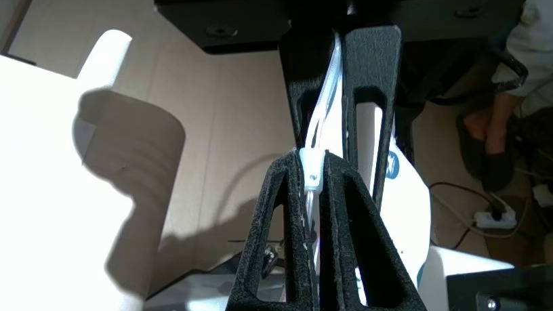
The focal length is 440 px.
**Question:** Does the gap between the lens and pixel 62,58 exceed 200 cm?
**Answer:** no

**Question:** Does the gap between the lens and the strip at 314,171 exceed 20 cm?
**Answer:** no

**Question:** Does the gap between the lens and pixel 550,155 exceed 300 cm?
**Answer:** no

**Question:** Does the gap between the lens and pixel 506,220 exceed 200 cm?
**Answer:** no

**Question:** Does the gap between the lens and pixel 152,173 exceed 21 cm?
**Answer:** yes

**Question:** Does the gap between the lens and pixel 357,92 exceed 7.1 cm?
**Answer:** yes

